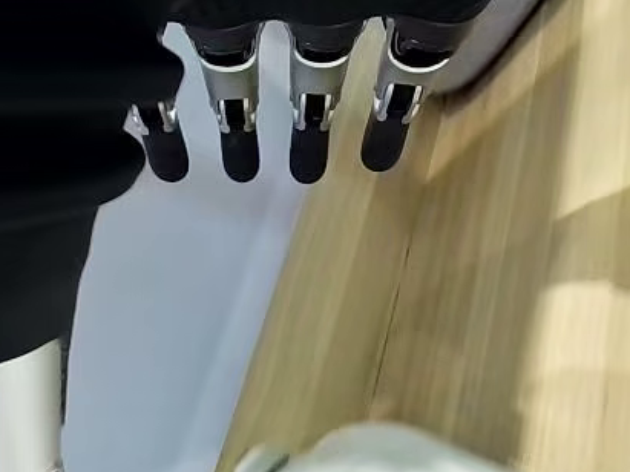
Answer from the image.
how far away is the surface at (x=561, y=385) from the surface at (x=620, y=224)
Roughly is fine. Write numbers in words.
Fifty-nine millimetres.
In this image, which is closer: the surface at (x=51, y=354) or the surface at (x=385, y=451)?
The surface at (x=51, y=354).
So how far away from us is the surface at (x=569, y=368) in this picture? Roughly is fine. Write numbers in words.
One hundred seventy-five millimetres.
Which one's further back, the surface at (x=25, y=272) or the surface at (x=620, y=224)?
The surface at (x=620, y=224).
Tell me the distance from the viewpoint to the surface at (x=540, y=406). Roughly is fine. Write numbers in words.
One hundred eighty millimetres.
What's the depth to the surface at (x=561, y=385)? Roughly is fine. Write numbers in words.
One hundred seventy-five millimetres.
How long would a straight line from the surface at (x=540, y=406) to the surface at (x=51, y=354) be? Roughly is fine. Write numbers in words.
One hundred sixty-eight millimetres.
